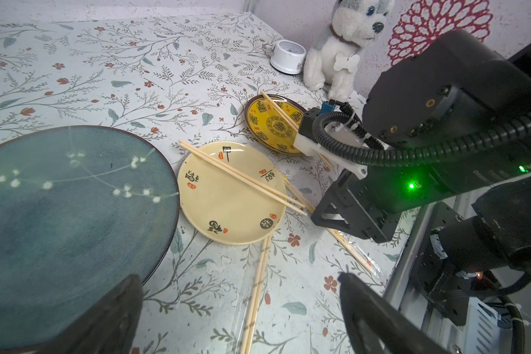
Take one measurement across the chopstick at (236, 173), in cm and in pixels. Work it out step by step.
Physical span ≈ 16.6 cm
Endpoints: (179, 144), (287, 200)
Span in the image = √((287 − 179)² + (200 − 144)²) = 122 px
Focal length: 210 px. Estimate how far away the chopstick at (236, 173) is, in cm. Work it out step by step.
Distance from the camera = focal length × physical span / span in the image = 210 × 16.6 / 122 = 28.6 cm
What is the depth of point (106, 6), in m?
0.474
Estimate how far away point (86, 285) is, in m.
0.186
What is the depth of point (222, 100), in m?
0.402
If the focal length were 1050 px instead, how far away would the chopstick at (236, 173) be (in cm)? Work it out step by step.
Distance from the camera = focal length × physical span / span in the image = 1050 × 16.6 / 122 = 142.9 cm
